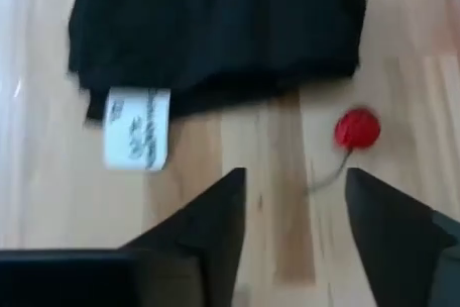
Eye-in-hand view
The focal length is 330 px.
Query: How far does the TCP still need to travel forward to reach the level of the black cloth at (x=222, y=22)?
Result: 87 mm
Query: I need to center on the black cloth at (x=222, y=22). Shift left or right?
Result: left
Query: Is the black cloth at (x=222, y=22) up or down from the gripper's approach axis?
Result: up
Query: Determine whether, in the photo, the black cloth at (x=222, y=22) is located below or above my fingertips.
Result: above
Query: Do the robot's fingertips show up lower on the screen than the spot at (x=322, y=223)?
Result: no
